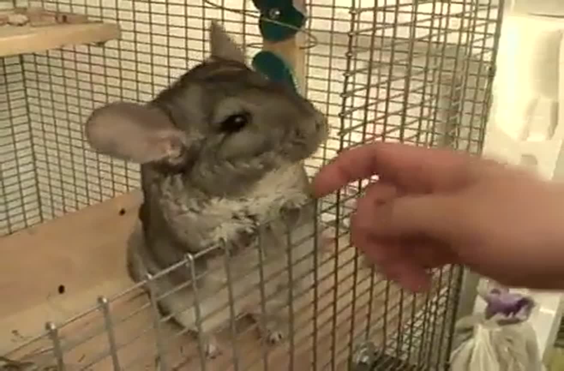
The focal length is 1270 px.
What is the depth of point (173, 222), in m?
0.835
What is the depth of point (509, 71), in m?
1.005
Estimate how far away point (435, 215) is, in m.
0.544
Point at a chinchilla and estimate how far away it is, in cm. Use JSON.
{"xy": [218, 191], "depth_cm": 82.0}
